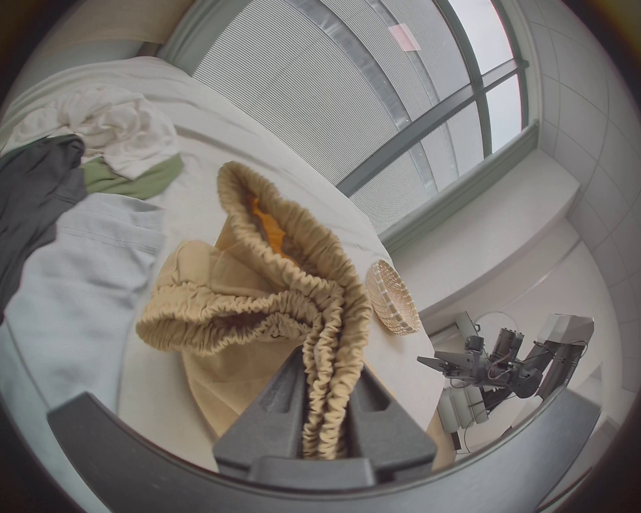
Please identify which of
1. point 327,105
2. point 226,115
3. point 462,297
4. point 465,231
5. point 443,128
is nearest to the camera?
point 226,115

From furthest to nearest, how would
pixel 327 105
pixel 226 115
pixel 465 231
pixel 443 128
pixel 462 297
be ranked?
1. pixel 462 297
2. pixel 465 231
3. pixel 443 128
4. pixel 327 105
5. pixel 226 115

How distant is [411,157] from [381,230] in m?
0.800

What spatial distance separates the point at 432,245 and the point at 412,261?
0.289 meters

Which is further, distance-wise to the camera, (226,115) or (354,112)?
(354,112)

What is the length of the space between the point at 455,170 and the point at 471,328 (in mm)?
1692

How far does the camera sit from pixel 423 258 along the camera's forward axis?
1785 millimetres

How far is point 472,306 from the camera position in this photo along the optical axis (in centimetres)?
173.7

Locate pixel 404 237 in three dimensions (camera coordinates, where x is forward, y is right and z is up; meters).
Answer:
(1.790, 0.933, 0.207)

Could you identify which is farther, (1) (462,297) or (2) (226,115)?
(1) (462,297)

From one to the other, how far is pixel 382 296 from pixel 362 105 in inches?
48.96

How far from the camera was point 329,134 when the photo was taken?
104.8 cm

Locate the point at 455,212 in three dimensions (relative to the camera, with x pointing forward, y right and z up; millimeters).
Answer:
(1633, 1550, 509)

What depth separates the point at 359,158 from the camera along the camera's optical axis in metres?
1.255

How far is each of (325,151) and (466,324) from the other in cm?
227.2

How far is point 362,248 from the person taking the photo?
0.788 metres

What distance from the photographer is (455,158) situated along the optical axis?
124.3 cm

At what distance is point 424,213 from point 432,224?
25.8 cm

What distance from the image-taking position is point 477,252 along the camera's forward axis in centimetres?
144.5

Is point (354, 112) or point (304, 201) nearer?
point (304, 201)

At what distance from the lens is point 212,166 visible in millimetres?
305

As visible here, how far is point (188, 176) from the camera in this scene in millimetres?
243

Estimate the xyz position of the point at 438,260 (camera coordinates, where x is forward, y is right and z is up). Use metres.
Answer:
(1.687, 1.303, -0.036)
